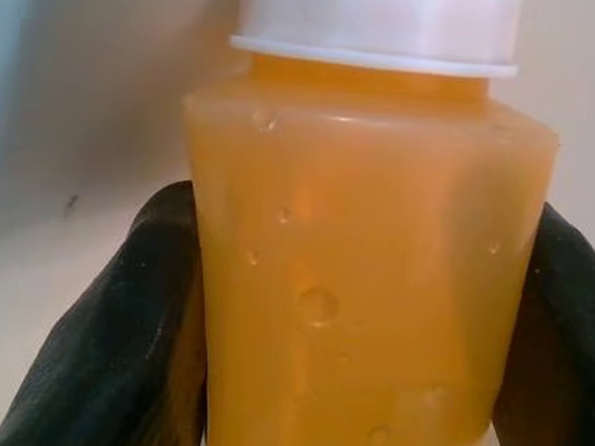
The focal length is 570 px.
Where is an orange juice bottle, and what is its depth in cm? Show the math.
Pixel: (369, 265)
Endpoints: (200, 239), (532, 239)
Apparent size = 532 - 200 = 332 px
Real size ~ 3.9 cm
Depth = focal length * real size / apparent size = 570 * 3.9 / 332 = 6.7 cm
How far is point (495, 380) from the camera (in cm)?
7.1
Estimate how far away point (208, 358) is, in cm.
7.1
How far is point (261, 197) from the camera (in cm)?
6.2
